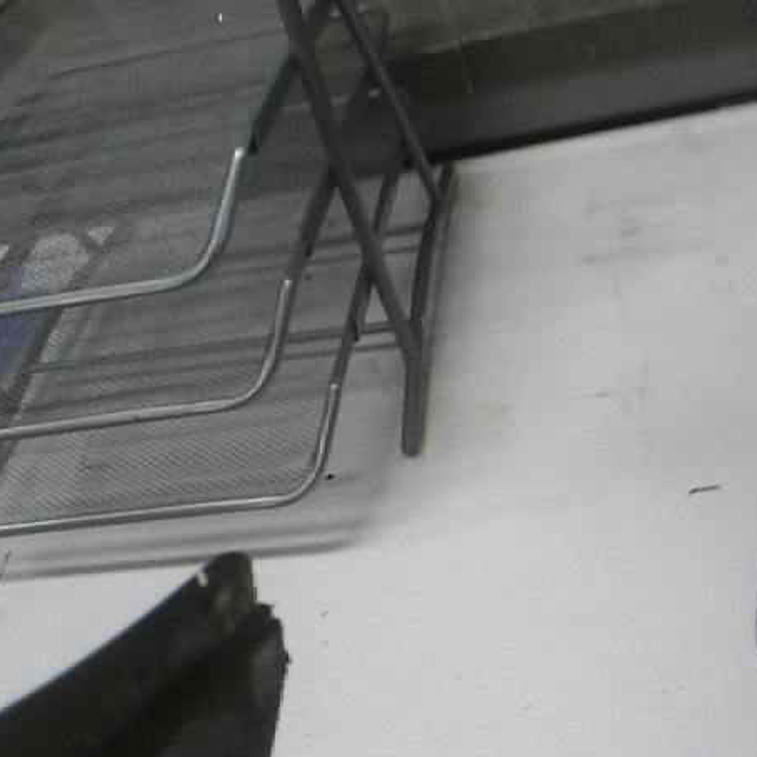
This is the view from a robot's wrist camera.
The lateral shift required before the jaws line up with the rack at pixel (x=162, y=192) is 6.3 in left.
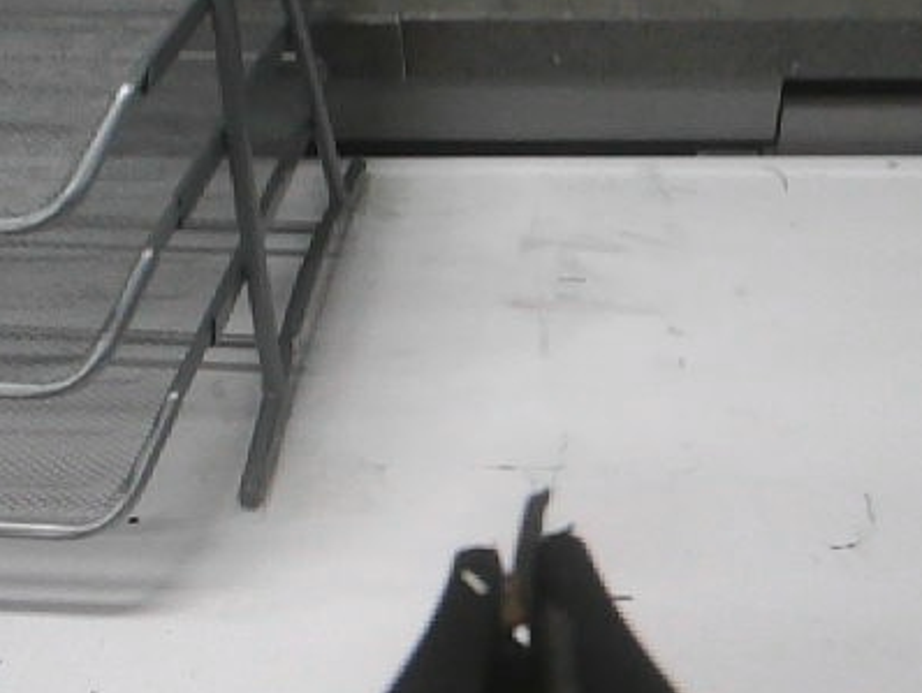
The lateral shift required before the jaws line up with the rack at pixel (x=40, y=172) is 6.4 in left.
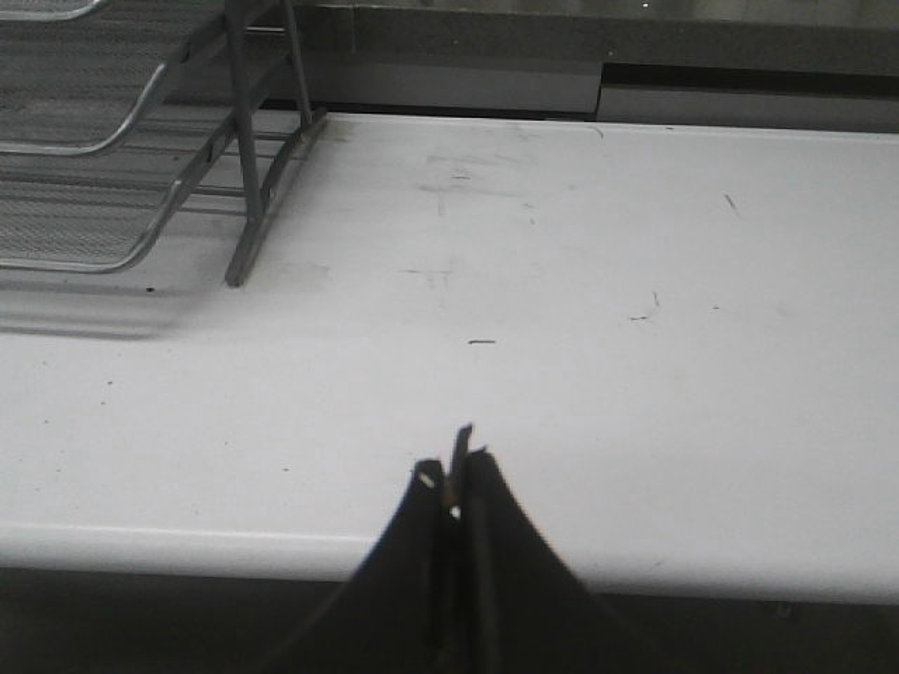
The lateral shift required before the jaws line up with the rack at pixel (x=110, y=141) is 6.3 in left.
